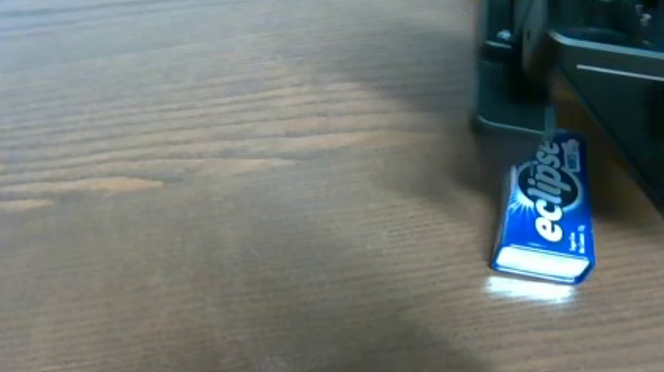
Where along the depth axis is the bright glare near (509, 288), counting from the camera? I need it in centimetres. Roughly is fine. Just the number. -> 23
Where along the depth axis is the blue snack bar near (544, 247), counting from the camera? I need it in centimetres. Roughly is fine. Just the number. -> 21
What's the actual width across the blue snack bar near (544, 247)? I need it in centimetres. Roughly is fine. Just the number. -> 4
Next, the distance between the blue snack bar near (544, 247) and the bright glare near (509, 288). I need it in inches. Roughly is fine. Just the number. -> 1
